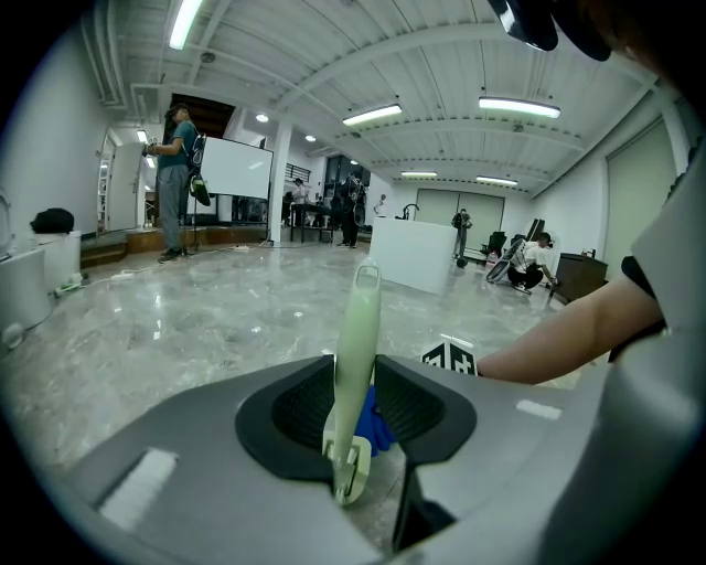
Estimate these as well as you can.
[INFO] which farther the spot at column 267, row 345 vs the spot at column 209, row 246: The spot at column 209, row 246.
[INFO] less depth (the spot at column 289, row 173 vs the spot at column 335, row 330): The spot at column 335, row 330.
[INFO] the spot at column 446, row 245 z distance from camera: 1172 mm.
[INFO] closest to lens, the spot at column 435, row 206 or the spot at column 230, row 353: The spot at column 230, row 353.
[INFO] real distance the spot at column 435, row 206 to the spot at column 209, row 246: 7019 mm.
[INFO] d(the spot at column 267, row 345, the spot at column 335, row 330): 282 mm.
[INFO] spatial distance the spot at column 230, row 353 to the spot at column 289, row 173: 9731 mm.
